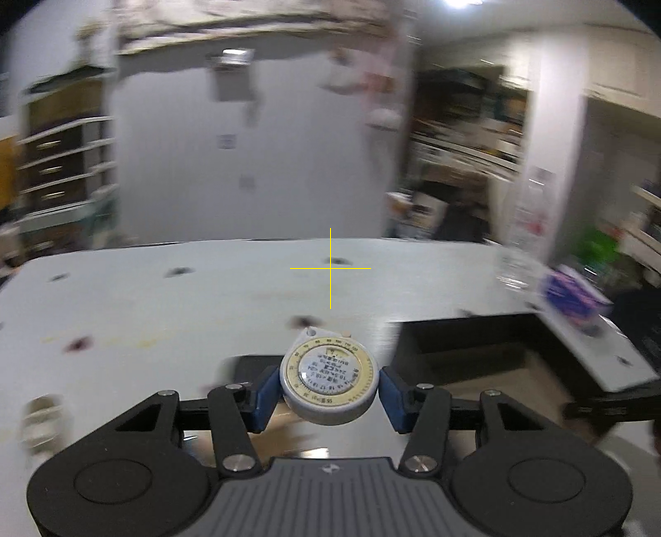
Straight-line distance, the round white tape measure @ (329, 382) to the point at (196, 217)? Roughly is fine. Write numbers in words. One thousand one hundred fifty-two millimetres.
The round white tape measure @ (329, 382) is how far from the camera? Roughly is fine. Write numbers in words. One hundred twenty-eight millimetres.
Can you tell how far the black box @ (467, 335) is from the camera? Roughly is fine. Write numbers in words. Two hundred ninety-eight millimetres.
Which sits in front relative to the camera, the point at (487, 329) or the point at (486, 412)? The point at (486, 412).
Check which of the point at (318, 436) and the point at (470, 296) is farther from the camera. The point at (470, 296).
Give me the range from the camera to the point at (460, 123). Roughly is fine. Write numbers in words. Two thousand six hundred sixty-four millimetres.
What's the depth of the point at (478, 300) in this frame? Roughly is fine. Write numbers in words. Four hundred fifty millimetres.
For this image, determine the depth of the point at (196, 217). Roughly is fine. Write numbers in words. One thousand ninety-one millimetres.
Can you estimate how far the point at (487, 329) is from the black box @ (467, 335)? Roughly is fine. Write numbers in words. Twenty-six millimetres.
